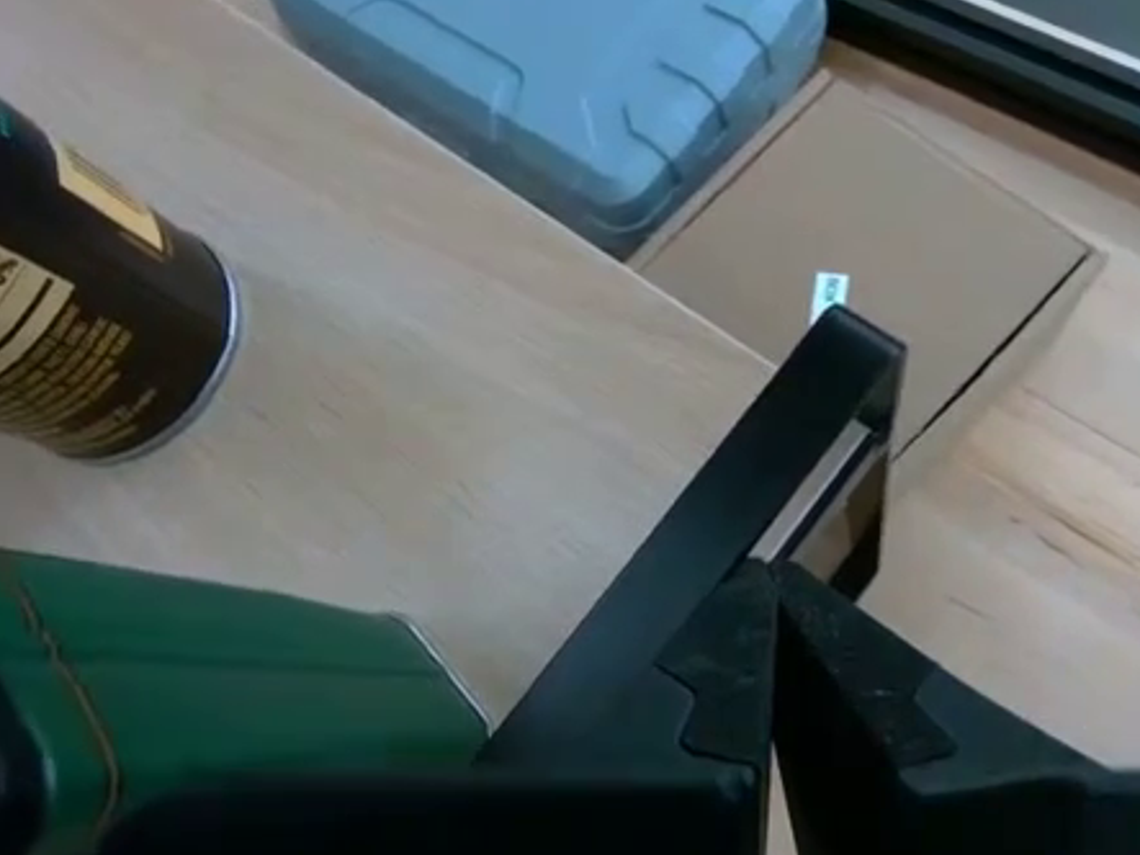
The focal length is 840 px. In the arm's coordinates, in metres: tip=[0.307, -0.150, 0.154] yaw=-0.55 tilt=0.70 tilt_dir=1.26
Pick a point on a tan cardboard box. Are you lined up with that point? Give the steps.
Tan cardboard box: pixel (837, 202)
Spot straight below the gripper: (827, 672)
Offset right in the picture: about 0.013 m
Offset up in the picture: about 0.134 m
Picture right, in the arm's axes = (cos(yaw), sin(yaw)) = (cos(-0.55), sin(-0.55)) = (0.853, -0.523)
Picture up, in the arm's axes = (-sin(yaw), cos(yaw)) = (0.523, 0.853)
Move = offset right * picture right + offset up * picture up = 0.013 * (0.853, -0.523) + 0.134 * (0.523, 0.853) = (0.081, 0.108) m
New position = tip + move = (0.307, -0.150) + (0.081, 0.108) = (0.388, -0.042) m
Length of the move = sqrt(0.081^2 + 0.108^2) = 0.135 m
Lined up (within 0.02 m)? 0.135 >= 0.02, so no
